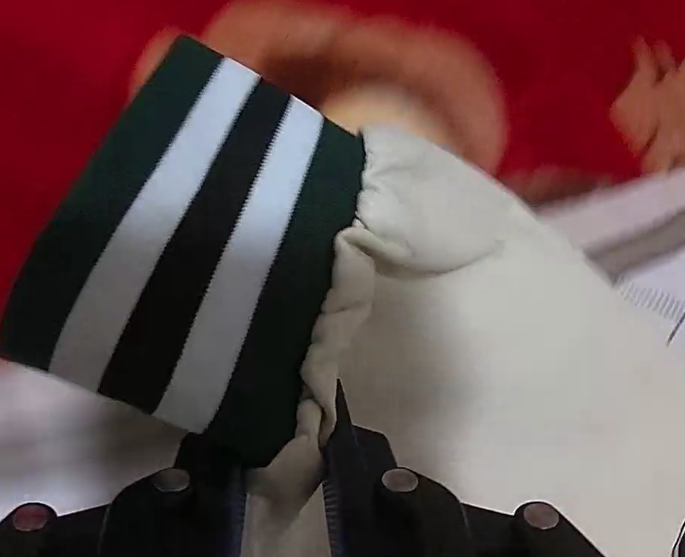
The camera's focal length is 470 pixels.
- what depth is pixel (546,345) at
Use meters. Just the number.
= 0.138
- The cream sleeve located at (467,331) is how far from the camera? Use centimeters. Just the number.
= 13.0
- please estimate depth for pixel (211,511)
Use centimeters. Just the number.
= 7.1
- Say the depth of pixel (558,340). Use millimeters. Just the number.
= 139
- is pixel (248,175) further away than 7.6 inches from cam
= No.
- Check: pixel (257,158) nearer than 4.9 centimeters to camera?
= No.
